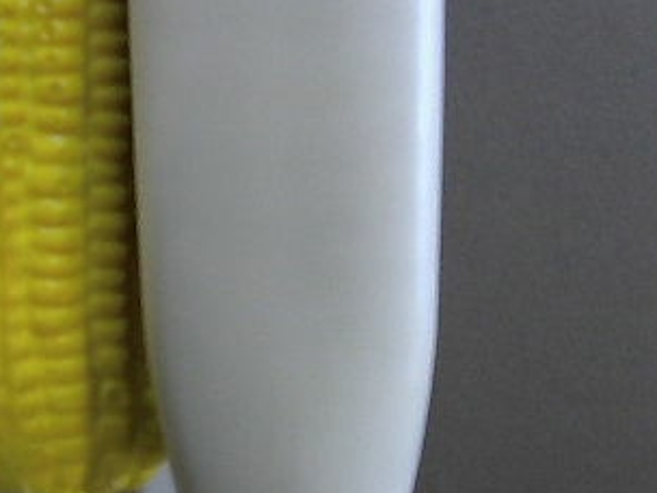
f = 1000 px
Q1. Looking at this photo, is the spot at x=344, y=48 farther from the camera than the spot at x=526, y=130?
[a] No
[b] Yes
A1. [a]

Q2. Which has the larger depth value, the spot at x=383, y=390 or the spot at x=619, y=37?
[a] the spot at x=383, y=390
[b] the spot at x=619, y=37
A2. [b]

Q3. what's the real distance the spot at x=526, y=130 to the spot at x=325, y=450
[a] 23.5 centimetres
[b] 11.3 centimetres
[c] 48.7 centimetres
A3. [b]

Q4. Distance of the spot at x=325, y=450 from the lens?
[a] 40.1 centimetres
[b] 21.6 centimetres
[c] 11.6 centimetres
[d] 74.4 centimetres
A4. [c]

Q5. Guess how far the spot at x=74, y=167 is from the lens.
[a] 58.4 centimetres
[b] 28.2 centimetres
[c] 120.7 centimetres
[d] 13.7 centimetres
A5. [d]

Q6. Depth to the spot at x=517, y=316, please.
[a] 21.9 centimetres
[b] 7.2 centimetres
[c] 12.6 centimetres
[d] 4.2 centimetres
A6. [a]

Q7. how far apart the spot at x=619, y=37 and the spot at x=344, y=48
[a] 6.5 centimetres
[b] 36.0 centimetres
[c] 11.5 centimetres
[d] 20.4 centimetres
A7. [c]

